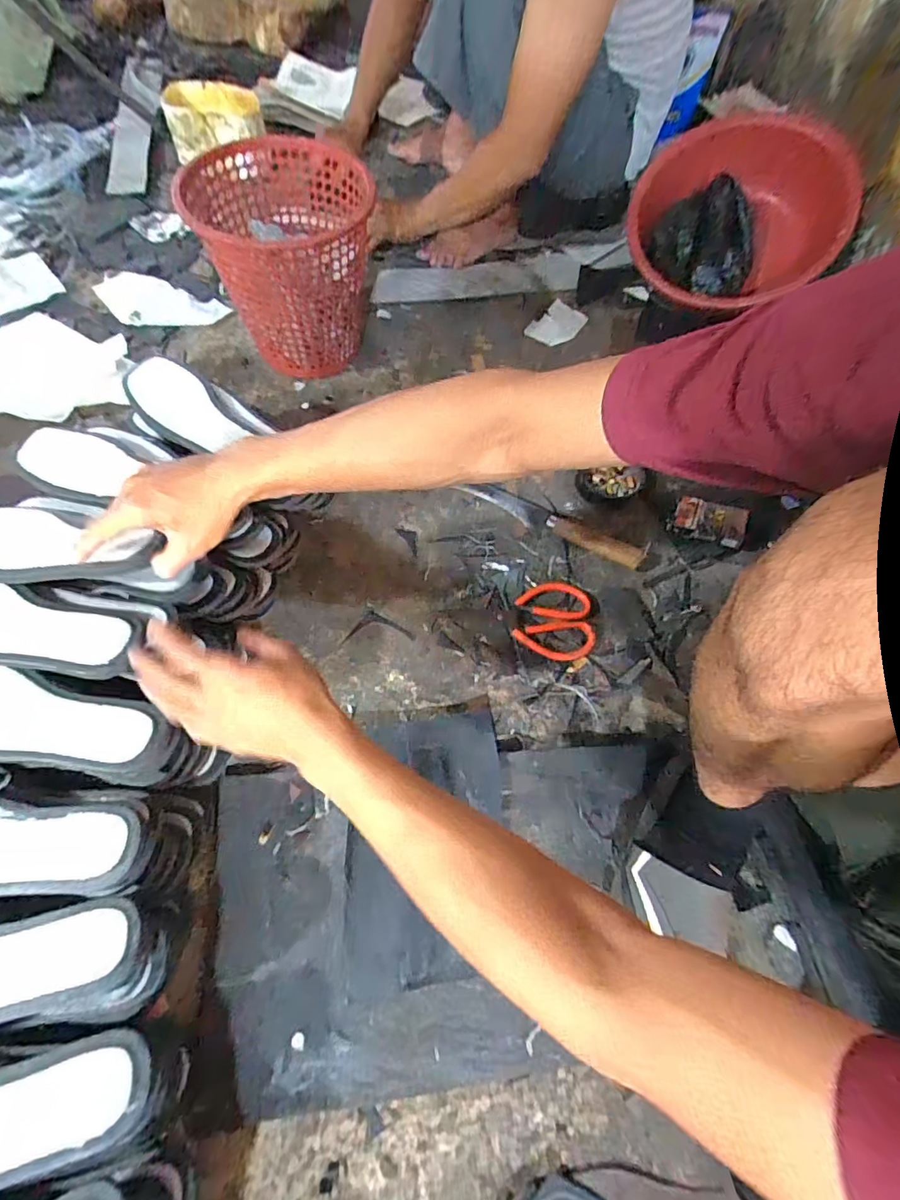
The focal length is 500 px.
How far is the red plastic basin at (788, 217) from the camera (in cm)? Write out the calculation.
Edges: (627, 211), (860, 211)
Real size ~ 41.3 cm
Size in pixels = 860 - 627 = 233 px
Depth = focal length * real size / size in pixels = 500 * 41.3 / 233 = 88.6 cm
